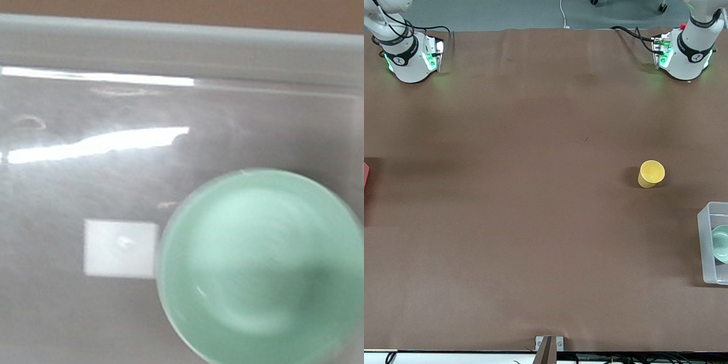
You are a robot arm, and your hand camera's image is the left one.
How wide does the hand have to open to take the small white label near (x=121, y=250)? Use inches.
Probably around 1.8 inches.
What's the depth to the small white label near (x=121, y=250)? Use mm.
I'd say 356 millimeters.
